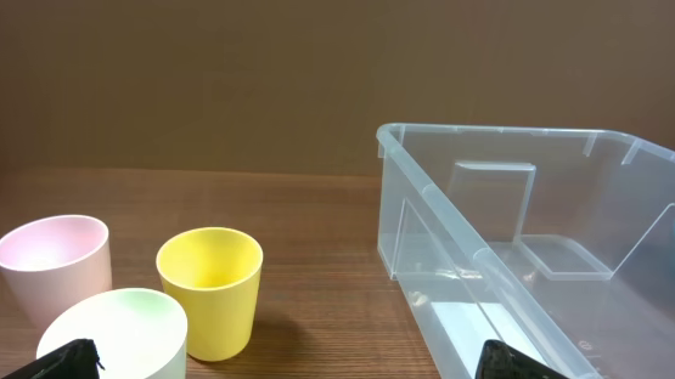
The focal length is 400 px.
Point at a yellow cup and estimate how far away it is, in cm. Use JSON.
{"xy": [209, 259], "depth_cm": 32.8}
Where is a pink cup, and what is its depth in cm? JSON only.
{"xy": [50, 255], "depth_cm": 31.5}
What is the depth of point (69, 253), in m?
0.322
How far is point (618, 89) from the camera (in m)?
0.567
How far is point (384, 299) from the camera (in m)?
0.378
